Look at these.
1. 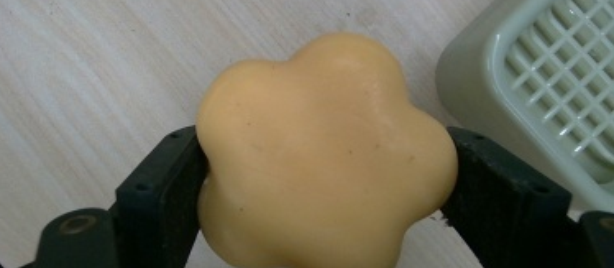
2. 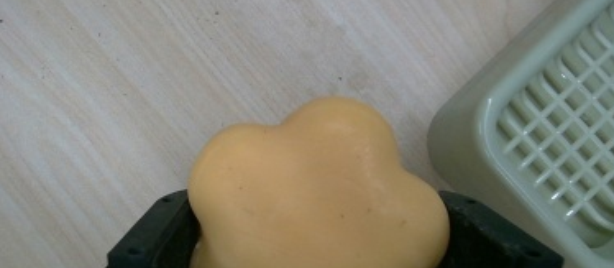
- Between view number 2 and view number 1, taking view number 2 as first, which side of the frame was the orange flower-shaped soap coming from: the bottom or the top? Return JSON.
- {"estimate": "the bottom"}
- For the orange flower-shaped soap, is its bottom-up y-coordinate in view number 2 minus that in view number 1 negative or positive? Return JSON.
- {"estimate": "negative"}
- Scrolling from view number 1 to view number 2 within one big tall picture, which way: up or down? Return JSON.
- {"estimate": "up"}
